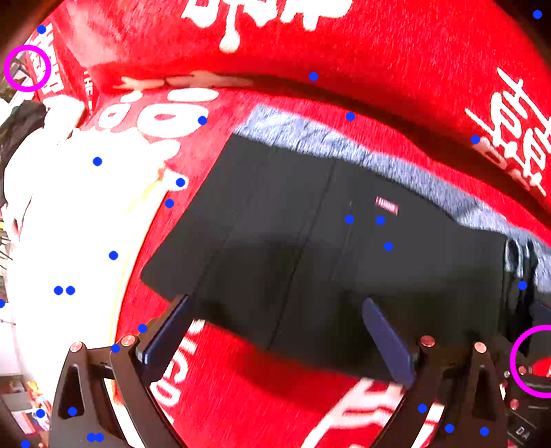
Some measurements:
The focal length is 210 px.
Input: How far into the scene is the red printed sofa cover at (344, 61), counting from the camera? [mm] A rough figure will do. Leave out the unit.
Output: 147
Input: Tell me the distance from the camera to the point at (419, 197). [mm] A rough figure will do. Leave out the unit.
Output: 158
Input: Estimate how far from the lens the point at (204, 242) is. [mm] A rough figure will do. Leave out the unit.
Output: 143
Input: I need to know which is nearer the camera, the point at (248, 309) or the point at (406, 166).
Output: point at (248, 309)
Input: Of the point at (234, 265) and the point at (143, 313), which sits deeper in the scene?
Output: point at (143, 313)
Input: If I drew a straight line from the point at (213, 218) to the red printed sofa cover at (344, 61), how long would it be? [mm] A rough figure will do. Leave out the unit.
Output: 192
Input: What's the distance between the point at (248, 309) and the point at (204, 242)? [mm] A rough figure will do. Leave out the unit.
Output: 55
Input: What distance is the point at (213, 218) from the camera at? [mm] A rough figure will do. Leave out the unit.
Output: 152
